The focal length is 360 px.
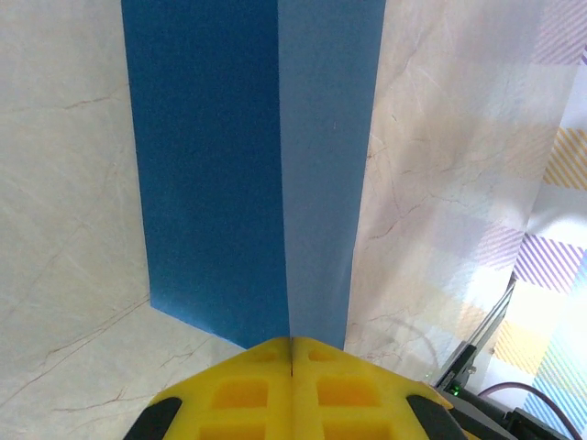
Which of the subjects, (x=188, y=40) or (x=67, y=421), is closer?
(x=188, y=40)

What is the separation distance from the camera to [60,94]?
0.231ft

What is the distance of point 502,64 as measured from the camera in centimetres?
25.0

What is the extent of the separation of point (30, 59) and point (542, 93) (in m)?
0.442

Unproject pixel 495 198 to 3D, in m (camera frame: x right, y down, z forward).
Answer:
(0.205, -0.023, 0.354)

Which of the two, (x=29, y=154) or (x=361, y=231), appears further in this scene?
(x=361, y=231)

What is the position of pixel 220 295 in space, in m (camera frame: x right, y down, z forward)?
(-0.016, 0.018, 0.087)

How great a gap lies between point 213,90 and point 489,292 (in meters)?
0.519

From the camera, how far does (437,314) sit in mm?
326

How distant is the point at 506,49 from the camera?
24.9 cm

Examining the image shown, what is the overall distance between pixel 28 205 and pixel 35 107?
1.9 centimetres

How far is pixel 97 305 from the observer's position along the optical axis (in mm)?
89

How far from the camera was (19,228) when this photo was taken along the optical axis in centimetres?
7.2

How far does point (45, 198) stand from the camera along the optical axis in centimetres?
7.4

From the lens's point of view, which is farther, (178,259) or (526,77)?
(526,77)

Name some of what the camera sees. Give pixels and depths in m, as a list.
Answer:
- paper [211, 165]: 0.075 m

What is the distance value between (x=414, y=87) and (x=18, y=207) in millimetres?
163

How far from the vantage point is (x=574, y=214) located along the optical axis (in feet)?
1.845
